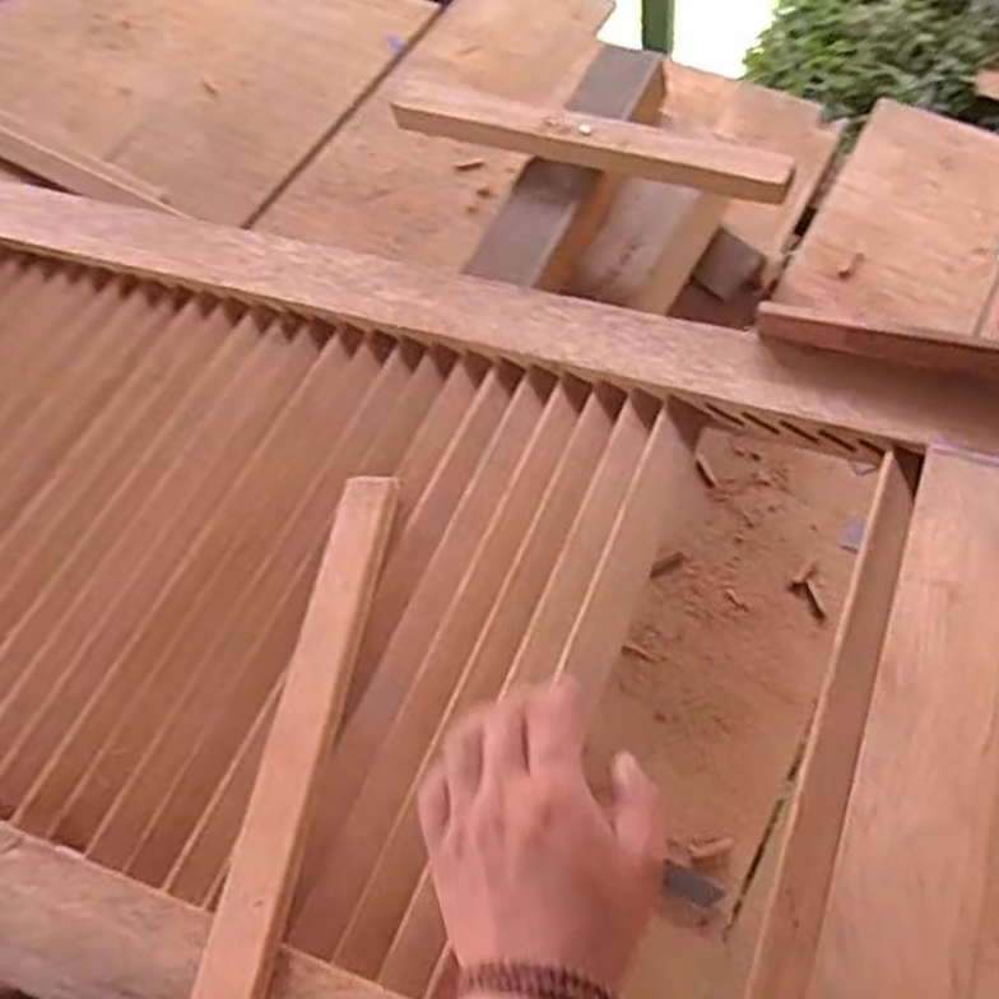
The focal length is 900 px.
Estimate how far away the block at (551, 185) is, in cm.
78.0
